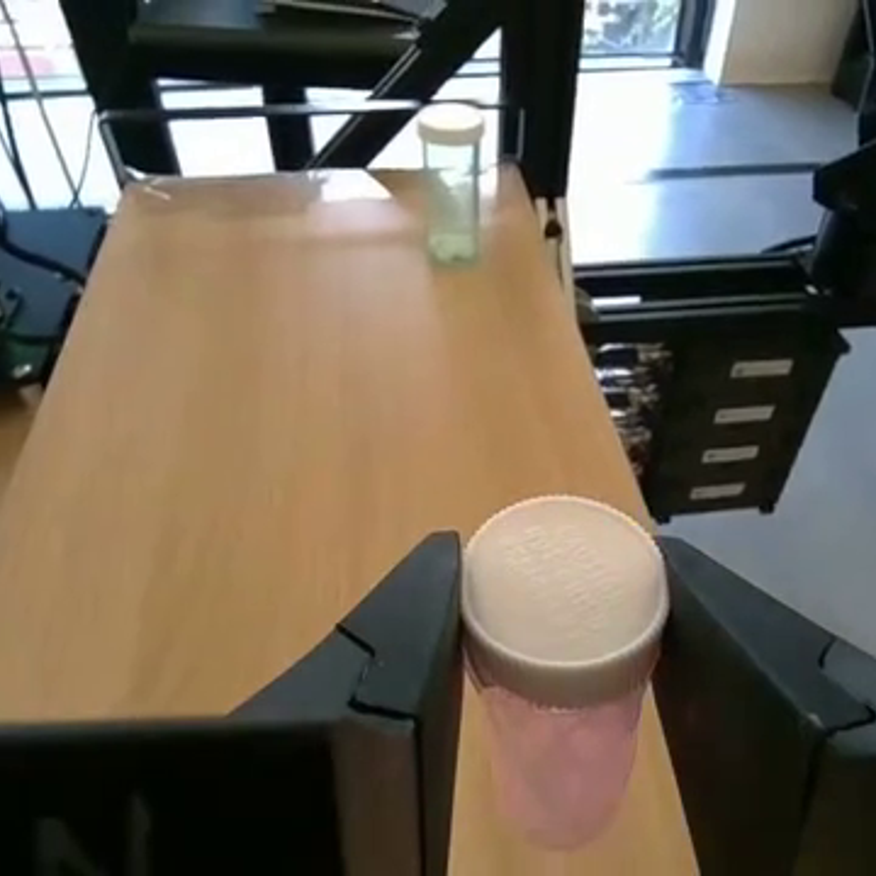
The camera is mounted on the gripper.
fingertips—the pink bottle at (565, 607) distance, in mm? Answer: around 11 millimeters
